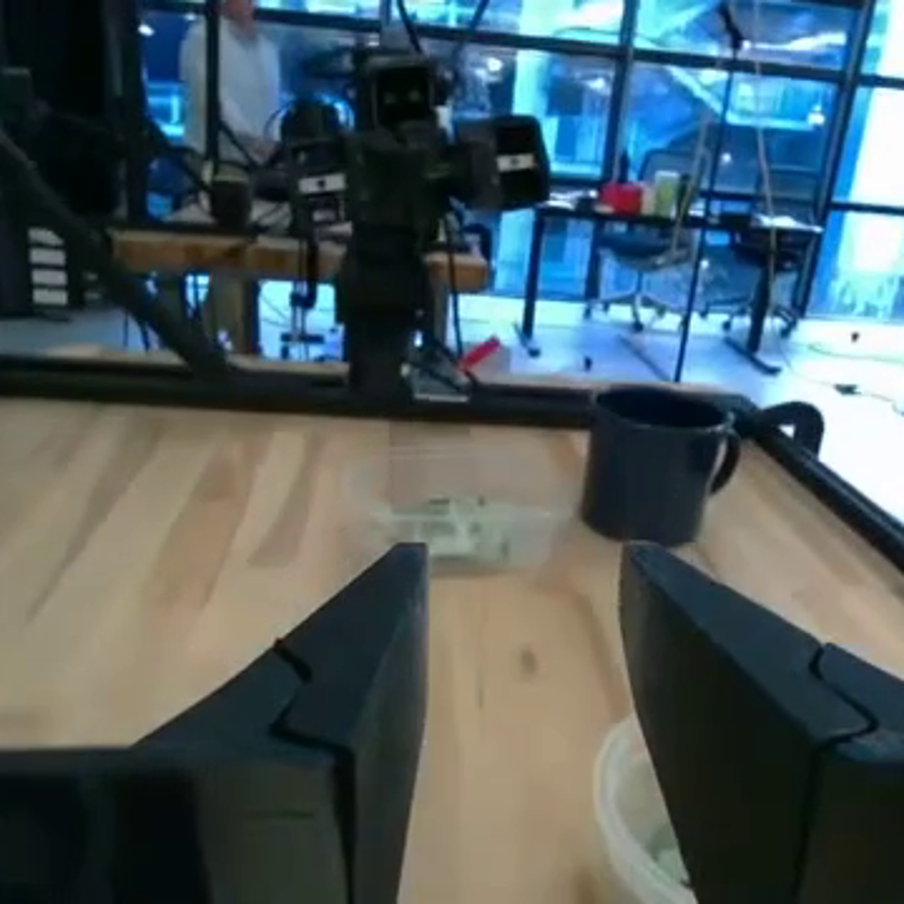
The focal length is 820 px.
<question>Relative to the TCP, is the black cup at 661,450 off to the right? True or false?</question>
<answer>True</answer>
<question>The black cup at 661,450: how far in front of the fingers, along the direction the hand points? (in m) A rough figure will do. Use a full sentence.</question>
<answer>The black cup at 661,450 lies ahead of the gripper tips, along the gripper axis, by 0.40 m.</answer>
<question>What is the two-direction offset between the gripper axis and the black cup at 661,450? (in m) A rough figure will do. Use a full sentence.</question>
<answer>To center the black cup at 661,450 on the tool axis, the gripper moves 0.12 m right and 0.13 m down.</answer>
